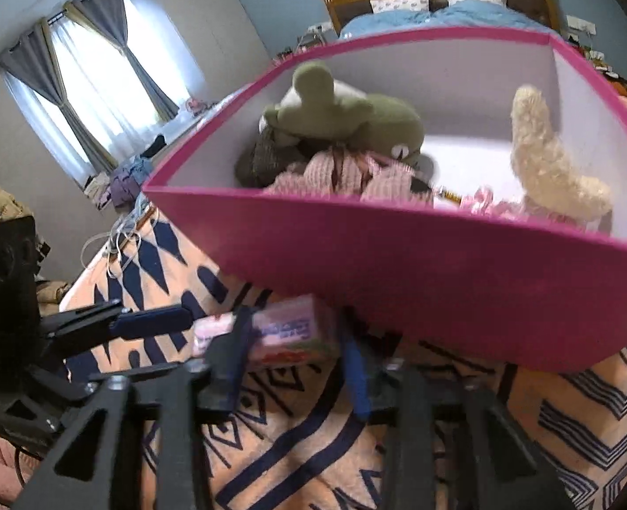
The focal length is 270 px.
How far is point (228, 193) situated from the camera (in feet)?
0.322

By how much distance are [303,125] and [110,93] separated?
248.6 cm

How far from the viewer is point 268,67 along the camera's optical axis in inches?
90.79

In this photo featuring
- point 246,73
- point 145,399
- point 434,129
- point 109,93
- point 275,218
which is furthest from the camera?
point 246,73

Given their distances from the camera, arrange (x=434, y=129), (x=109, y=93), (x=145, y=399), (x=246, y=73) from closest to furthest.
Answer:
(x=145, y=399), (x=434, y=129), (x=109, y=93), (x=246, y=73)

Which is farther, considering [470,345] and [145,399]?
[470,345]

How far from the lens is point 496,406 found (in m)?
0.057

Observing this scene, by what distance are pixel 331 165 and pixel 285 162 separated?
0.207 ft

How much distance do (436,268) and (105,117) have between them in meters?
2.591

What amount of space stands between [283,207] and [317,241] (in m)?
0.017

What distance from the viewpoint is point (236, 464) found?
0.124 metres

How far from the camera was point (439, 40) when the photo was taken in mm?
168

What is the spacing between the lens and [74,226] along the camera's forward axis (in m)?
1.429

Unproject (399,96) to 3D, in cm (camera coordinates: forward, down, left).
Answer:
(24.2, -16.6, -9.5)

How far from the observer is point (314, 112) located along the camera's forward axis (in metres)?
0.173

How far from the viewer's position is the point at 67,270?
1448 millimetres

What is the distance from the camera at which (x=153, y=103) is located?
5.956 ft

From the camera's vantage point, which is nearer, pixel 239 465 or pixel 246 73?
pixel 239 465

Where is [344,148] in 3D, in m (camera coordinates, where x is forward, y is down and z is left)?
(0.175, -0.072, -0.022)

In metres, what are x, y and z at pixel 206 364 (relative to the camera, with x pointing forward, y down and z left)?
(0.078, 0.035, 0.034)

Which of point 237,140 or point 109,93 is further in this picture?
point 109,93

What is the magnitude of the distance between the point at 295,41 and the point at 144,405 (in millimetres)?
2819

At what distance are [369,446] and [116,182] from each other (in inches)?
86.72
